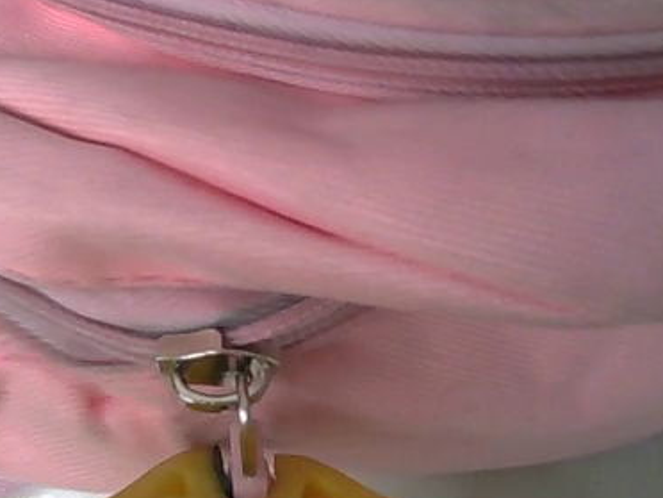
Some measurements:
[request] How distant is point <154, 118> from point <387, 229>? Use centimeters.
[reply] 3.5
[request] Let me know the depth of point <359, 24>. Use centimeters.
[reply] 9.6
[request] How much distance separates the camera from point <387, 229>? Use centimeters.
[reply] 8.8
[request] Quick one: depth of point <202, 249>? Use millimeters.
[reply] 92
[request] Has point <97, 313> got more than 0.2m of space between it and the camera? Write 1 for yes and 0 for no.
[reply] 0
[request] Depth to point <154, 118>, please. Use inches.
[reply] 3.7
